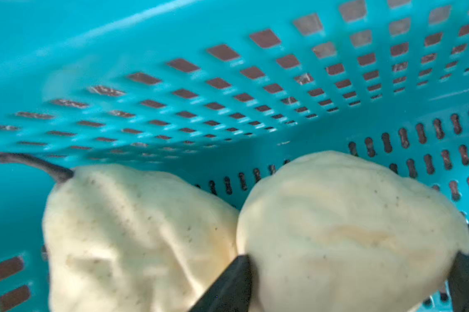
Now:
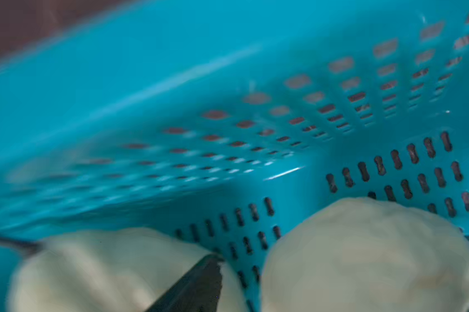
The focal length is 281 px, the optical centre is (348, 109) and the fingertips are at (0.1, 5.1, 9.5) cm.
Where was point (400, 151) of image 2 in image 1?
[425, 125]
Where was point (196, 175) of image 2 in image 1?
[226, 123]
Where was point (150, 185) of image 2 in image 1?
[181, 125]
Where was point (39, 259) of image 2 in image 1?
[71, 184]
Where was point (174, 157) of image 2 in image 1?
[212, 92]
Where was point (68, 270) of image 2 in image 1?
[99, 198]
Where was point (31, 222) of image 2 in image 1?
[65, 148]
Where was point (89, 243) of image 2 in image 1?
[119, 177]
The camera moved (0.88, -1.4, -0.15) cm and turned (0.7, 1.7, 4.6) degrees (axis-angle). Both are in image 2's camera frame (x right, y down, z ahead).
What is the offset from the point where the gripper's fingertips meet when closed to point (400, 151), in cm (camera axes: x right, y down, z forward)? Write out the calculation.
In image 1: (425, 125)
Lens distortion: small
Corrected for the turn = (425, 125) rotated by (-0.7, -1.7, -4.6) degrees = (417, 122)
Parallax in y = 122 - 151 = -29 px
Pixels from centre = 122 - 109 = 13 px
Depth = (focal length · move down - pixels from centre · move ahead) / parallax = (281 · (-1.4) - 13 · (-0.15)) / (-29) = (-393.4 - (-1.95)) / (-29) = -391.45 / (-29) = 13.5 cm
Right of the camera = (x - centre x) · depth / focal length = (400 - 348) · 13.5 / 281 = 2.5 cm
Down from the camera = (y - centre y) · depth / focal length = (151 - 109) · 13.5 / 281 = 2.0 cm
From the fingertips = (right, down, depth) - fingertips = (2.5, 2.0, 13.5) - (0.1, 5.1, 9.5) = (2.4, -3.1, 4.0) cm
Between the fingers? no
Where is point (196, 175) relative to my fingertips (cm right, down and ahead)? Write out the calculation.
In image 1: (226, 123)
Lens distortion: small, but non-square pixels can throw off triangulation
Estimated depth ≈ 10.9 cm
Right of the camera ≈ -5.9 cm
Down from the camera ≈ 2.4 cm
From the fingertips = (right, down, depth) - fingertips = (-5.9, 2.4, 10.9) - (0.1, 5.1, 9.5) = (-6.0, -2.7, 1.4) cm
Between the fingers? no
